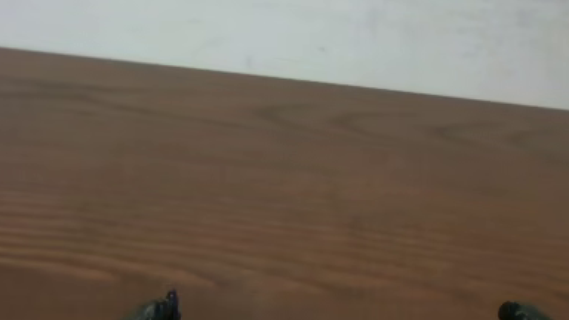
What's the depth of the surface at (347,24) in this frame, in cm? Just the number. 57.8
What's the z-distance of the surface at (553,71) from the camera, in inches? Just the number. 23.3
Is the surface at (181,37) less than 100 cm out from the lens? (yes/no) Yes
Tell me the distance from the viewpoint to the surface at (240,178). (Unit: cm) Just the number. 42.4
